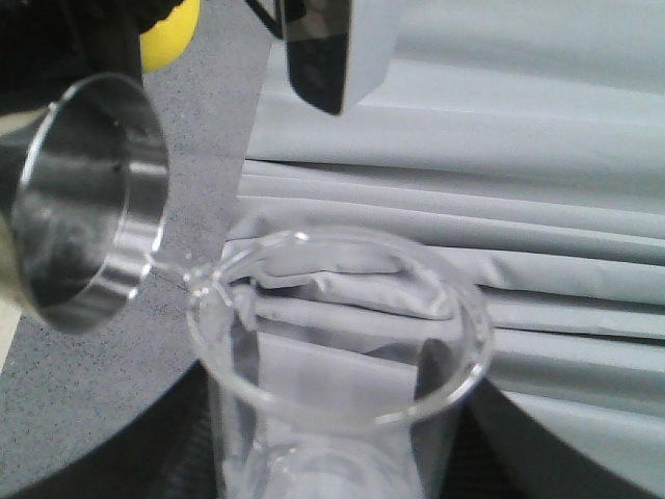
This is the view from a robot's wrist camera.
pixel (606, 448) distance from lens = 576 mm
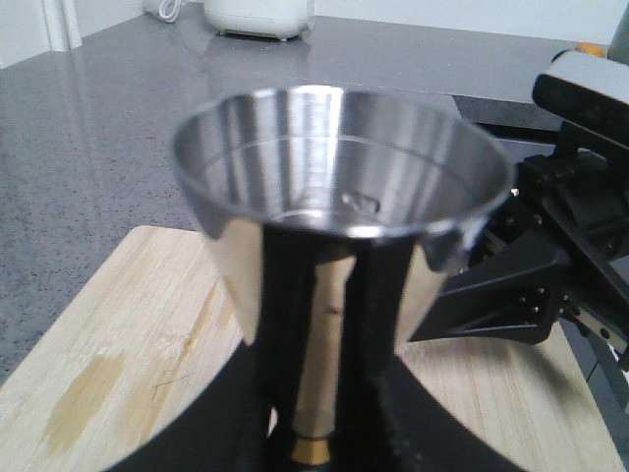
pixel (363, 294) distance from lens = 64 mm
